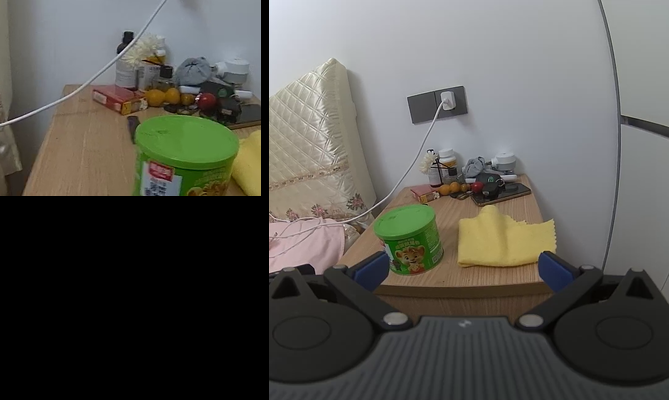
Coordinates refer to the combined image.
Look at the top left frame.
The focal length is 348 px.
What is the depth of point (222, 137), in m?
0.328
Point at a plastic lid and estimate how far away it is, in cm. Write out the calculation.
Location: (187, 139)
Edge pixels: (135, 137), (238, 146)
Size in pixels = √((238 - 135)² + (146 - 137)²) = 103 px
Physical size ≈ 9.8 cm
Depth = focal length × physical size / size in pixels = 348 × 9.8 / 103 = 33.1 cm
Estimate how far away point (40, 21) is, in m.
0.640
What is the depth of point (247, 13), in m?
0.626
